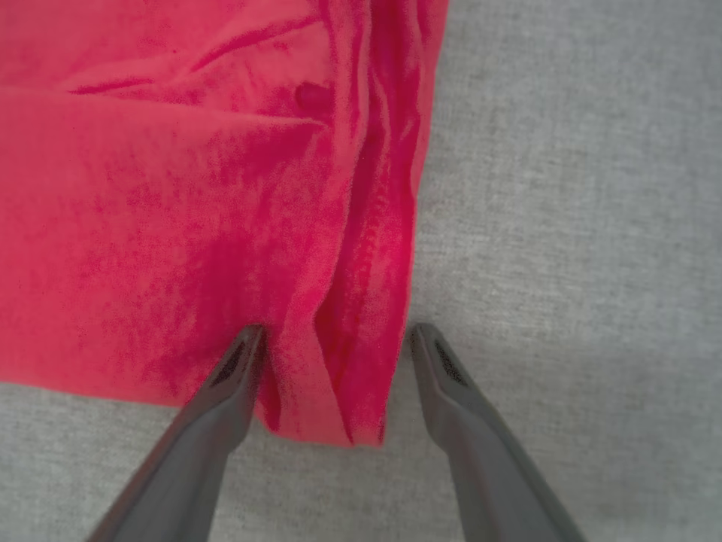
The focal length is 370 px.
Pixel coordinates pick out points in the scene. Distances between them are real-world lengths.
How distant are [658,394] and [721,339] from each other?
2.3cm

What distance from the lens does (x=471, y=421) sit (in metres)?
0.07

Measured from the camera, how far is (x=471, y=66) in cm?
10.7

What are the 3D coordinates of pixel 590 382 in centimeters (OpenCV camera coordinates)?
(6.0, 3.0, 10.3)

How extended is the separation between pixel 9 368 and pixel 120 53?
91 mm

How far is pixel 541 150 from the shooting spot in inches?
4.16

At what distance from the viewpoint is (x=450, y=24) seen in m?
0.11

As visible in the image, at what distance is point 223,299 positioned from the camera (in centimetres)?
9.3

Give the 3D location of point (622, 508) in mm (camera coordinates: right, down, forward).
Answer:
(70, 63, 102)

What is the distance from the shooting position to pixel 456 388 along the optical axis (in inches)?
3.08

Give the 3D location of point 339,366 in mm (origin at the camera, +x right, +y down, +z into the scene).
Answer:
(-5, 24, 92)

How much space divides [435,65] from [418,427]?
94mm

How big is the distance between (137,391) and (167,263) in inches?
1.36

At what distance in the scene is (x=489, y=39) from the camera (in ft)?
0.35

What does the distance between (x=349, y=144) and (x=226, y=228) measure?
38mm

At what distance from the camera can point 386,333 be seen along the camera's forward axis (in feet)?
0.30

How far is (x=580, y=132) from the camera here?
0.351ft

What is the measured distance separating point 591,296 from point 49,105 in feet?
0.50
